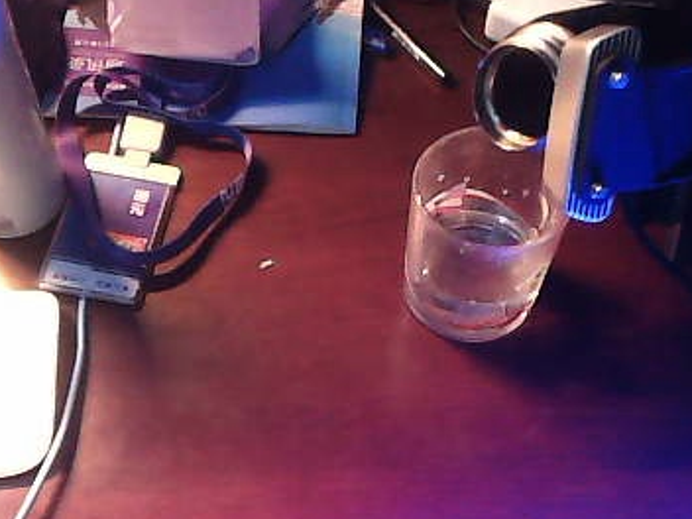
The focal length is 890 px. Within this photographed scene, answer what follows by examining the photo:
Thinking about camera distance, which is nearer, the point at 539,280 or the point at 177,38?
the point at 539,280

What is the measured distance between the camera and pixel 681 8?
40.8 centimetres

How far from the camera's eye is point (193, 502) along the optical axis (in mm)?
441

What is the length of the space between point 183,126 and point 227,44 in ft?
0.192

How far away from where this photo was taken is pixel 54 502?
1.436ft

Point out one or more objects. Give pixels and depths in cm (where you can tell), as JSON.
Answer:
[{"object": "white mouse", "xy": [10, 378], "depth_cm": 46.9}, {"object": "glass cup", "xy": [478, 260]}, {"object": "lanyard badge", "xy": [116, 217], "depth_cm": 53.3}]

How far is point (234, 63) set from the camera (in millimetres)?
588

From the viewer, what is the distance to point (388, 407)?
18.71 inches

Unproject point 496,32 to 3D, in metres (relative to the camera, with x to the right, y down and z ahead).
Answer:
(0.101, -0.154, 0.631)

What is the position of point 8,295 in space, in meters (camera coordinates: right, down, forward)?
(-0.192, 0.020, 0.499)

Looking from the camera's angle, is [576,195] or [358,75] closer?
[576,195]

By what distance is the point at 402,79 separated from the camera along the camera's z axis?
61.9cm

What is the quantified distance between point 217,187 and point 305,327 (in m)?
0.115

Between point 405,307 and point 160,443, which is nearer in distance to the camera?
point 160,443

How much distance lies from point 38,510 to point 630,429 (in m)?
0.308

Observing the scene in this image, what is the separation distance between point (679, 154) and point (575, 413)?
0.502ft

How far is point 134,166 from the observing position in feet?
1.822

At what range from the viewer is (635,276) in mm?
530
